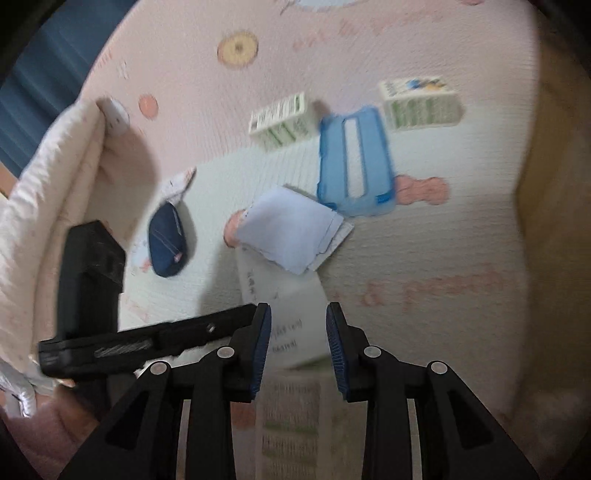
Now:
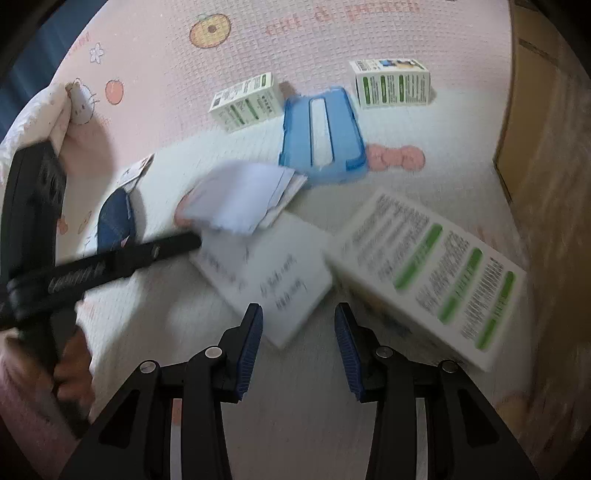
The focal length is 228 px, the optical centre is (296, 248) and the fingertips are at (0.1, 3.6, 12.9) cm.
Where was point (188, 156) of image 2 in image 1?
[231, 174]
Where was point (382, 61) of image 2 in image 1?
[410, 82]
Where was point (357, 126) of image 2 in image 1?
[388, 155]
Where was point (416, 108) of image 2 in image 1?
[443, 130]
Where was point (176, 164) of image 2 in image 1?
[219, 182]
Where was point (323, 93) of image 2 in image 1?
[356, 112]
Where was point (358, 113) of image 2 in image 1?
[388, 138]
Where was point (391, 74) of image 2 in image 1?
[419, 98]
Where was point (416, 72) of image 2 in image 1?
[442, 95]
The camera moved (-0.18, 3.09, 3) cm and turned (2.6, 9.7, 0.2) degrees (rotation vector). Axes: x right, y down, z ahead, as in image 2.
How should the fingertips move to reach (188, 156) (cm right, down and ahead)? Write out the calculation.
Same point in image 1: (231, 174)
Lens distortion: too large to triangulate
Depth ≈ 26.5 cm
Right of the camera ≈ -14.6 cm
Down from the camera ≈ -12.6 cm
From the fingertips = (right, down, depth) - fingertips = (-14.6, -12.6, 26.5) - (0.1, 3.6, 12.9) = (-14.7, -16.2, 13.6) cm
Would the fingertips close on that exact spot? no
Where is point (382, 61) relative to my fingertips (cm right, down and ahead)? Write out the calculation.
Same point in image 1: (410, 82)
Lens distortion: too large to triangulate
Depth ≈ 17.0 cm
Right of the camera ≈ 9.3 cm
Down from the camera ≈ -20.2 cm
From the fingertips = (right, down, depth) - fingertips = (9.3, -20.2, 17.0) - (0.1, 3.6, 12.9) = (9.2, -23.8, 4.1) cm
Would the fingertips close on that exact spot? no
